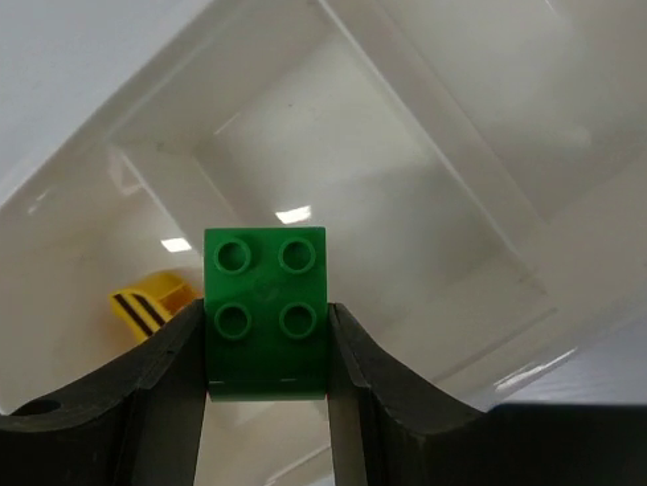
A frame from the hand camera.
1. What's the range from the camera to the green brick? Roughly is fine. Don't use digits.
Thirteen centimetres
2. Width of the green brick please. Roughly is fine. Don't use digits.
Three centimetres
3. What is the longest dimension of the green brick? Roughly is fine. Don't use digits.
Four centimetres
